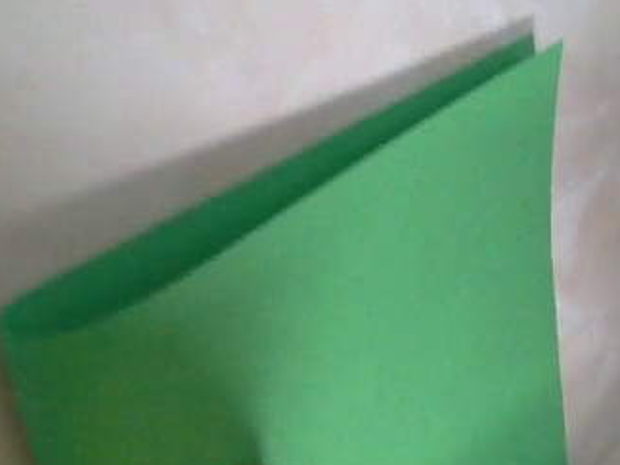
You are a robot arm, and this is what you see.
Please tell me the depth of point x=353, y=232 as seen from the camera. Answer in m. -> 0.10
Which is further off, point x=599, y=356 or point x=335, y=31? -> point x=599, y=356
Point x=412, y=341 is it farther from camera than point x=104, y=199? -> Yep.
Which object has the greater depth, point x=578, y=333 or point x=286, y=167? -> point x=578, y=333
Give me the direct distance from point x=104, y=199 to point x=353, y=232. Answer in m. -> 0.04
